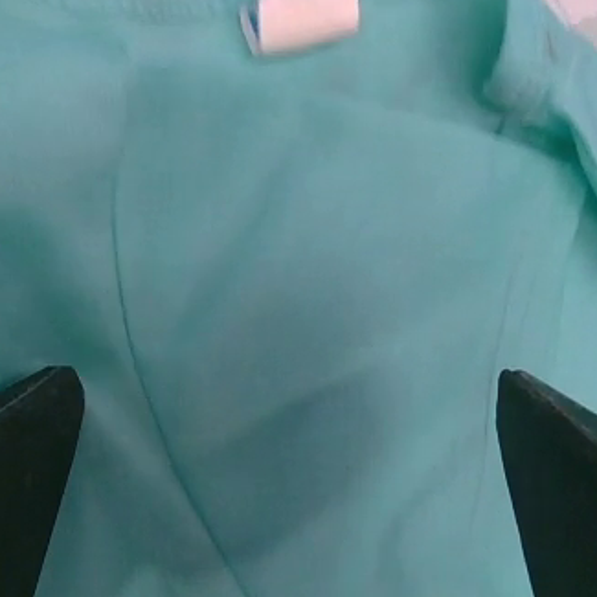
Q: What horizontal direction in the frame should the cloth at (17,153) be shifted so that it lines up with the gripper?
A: right
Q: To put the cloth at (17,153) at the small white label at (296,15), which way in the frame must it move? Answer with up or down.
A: up
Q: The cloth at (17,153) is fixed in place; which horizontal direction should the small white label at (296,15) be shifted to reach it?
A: left
